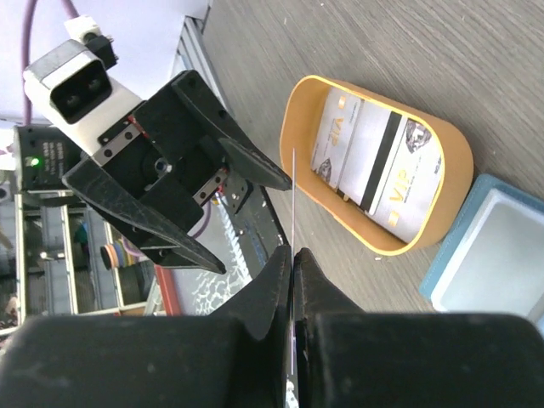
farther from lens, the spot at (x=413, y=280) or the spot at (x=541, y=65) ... spot at (x=413, y=280)
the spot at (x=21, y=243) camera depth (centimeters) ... 384.8
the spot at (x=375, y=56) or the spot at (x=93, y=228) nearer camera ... spot at (x=375, y=56)
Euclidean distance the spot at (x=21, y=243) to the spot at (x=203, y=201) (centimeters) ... 430.2
